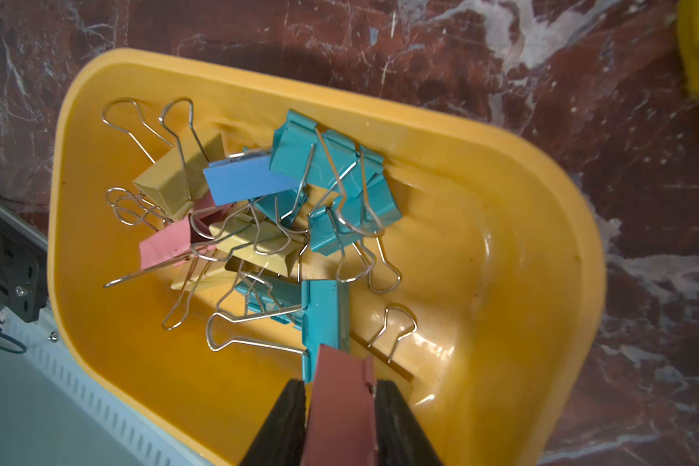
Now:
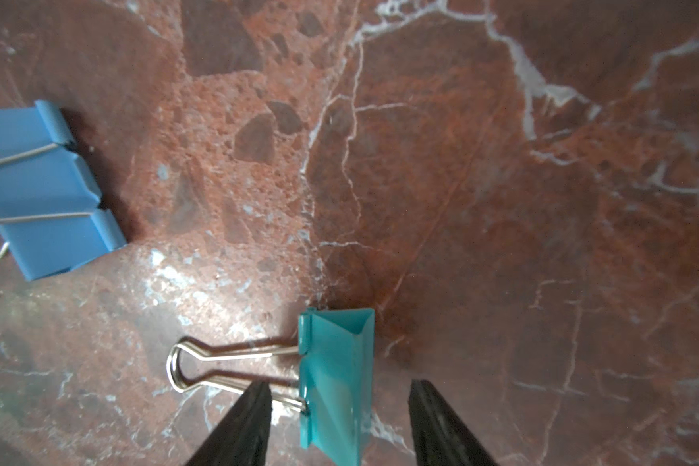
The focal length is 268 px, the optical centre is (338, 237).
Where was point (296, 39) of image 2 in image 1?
out of view
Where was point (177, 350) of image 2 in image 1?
out of view
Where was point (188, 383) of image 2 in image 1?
out of view
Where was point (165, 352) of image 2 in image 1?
out of view
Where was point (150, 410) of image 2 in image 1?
out of view
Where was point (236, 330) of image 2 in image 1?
out of view
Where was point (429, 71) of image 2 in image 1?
out of view
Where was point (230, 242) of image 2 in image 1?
out of view
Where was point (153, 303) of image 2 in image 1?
out of view
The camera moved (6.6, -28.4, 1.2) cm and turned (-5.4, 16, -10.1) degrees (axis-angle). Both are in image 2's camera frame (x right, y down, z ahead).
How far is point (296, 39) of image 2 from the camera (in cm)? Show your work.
In image 1: out of view, so can't triangulate
Estimated depth ≈ 8.8 cm
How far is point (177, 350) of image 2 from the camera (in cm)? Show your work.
In image 1: out of view, so can't triangulate
Estimated depth ≈ 10.9 cm
